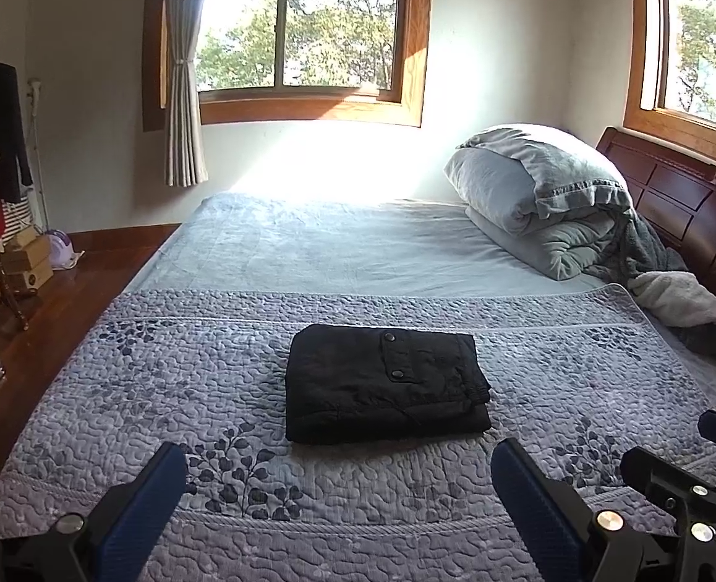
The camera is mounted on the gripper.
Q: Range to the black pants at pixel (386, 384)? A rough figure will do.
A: Around 55 centimeters.
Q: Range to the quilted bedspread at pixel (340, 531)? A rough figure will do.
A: Around 41 centimeters.
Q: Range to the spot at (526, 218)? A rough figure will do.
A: Around 119 centimeters.
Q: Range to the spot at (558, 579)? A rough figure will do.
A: Around 6 centimeters.
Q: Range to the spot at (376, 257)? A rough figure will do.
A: Around 122 centimeters.
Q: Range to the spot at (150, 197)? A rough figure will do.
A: Around 213 centimeters.
